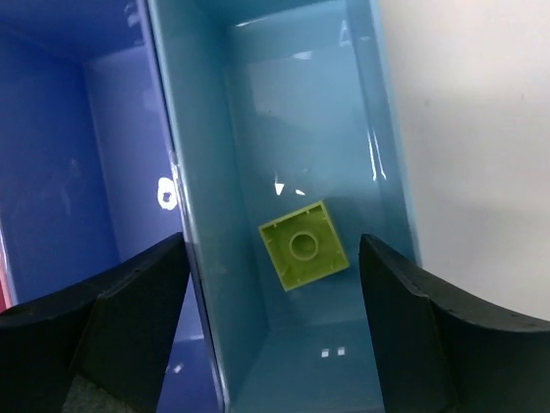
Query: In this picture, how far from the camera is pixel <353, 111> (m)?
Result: around 0.185 m
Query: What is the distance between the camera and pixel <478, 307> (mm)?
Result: around 78 mm
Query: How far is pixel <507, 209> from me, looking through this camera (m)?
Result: around 0.179 m
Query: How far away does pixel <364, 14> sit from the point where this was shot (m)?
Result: around 0.147 m
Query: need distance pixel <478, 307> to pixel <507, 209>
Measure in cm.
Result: around 12.3 cm
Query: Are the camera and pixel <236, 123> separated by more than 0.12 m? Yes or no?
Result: yes
